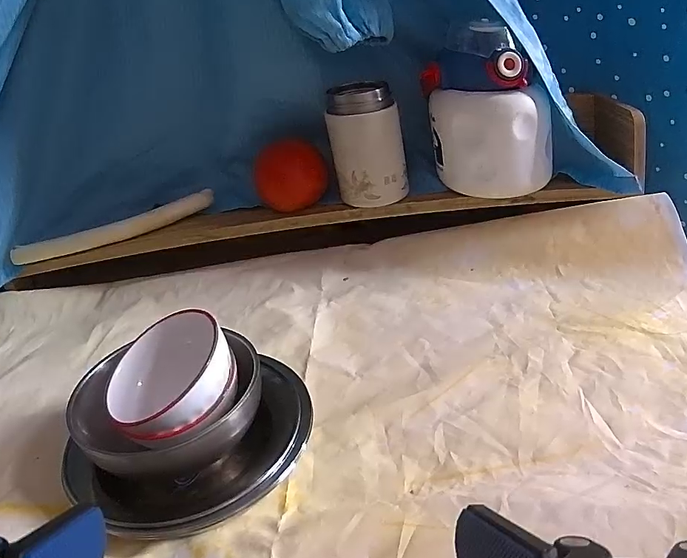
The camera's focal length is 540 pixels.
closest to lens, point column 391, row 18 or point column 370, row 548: point column 370, row 548
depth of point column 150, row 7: 484 millimetres
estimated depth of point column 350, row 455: 317 millimetres
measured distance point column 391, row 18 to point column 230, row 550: 426 millimetres
